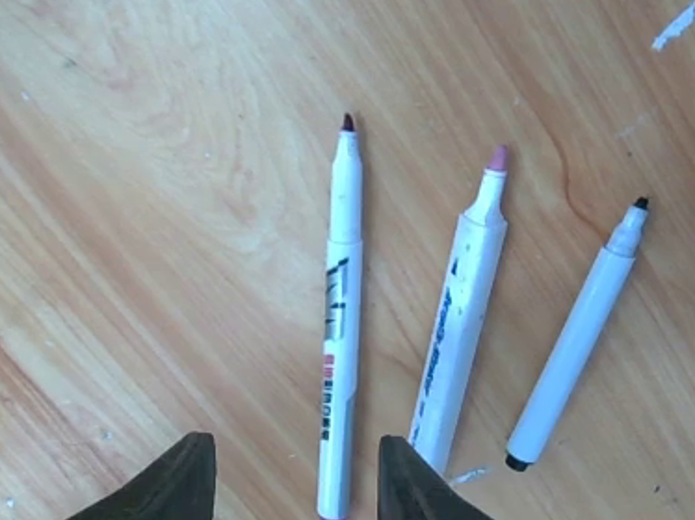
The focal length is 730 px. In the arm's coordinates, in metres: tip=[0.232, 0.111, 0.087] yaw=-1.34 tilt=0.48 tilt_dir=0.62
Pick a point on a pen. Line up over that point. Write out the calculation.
Pen: pixel (344, 244)
Spot straight below the gripper: (347, 333)
Gap right in the image ≈ -0.001 m
Gap up in the image ≈ 0.026 m
Image right, in the arm's axes = (cos(yaw), sin(yaw)) = (cos(-1.34), sin(-1.34)) = (0.229, -0.973)
Image up, in the arm's axes = (-sin(yaw), cos(yaw)) = (0.973, 0.229)
Move = gap right * image right + gap up * image up = -0.001 * (0.229, -0.973) + 0.026 * (0.973, 0.229) = (0.025, 0.007) m
Goal = tip + move = (0.232, 0.111) + (0.025, 0.007) = (0.257, 0.118) m
Distance to move = sqrt(0.025^2 + 0.007^2) = 0.026 m
Already lined up (within 0.02 m)? 0.026 >= 0.02, so no
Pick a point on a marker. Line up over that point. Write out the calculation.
Marker: pixel (614, 262)
Spot straight below the gripper: (347, 333)
Gap right in the image ≈ 0.069 m
Gap up in the image ≈ 0.026 m
Image right, in the arm's axes = (cos(yaw), sin(yaw)) = (cos(-1.34), sin(-1.34)) = (0.229, -0.973)
Image up, in the arm's axes = (-sin(yaw), cos(yaw)) = (0.973, 0.229)
Move = gap right * image right + gap up * image up = 0.069 * (0.229, -0.973) + 0.026 * (0.973, 0.229) = (0.041, -0.061) m
Goal = tip + move = (0.232, 0.111) + (0.041, -0.061) = (0.273, 0.050) m
Distance to move = sqrt(0.041^2 + (-0.061)^2) = 0.073 m
Already lined up (within 0.02 m)? 0.073 >= 0.02, so no
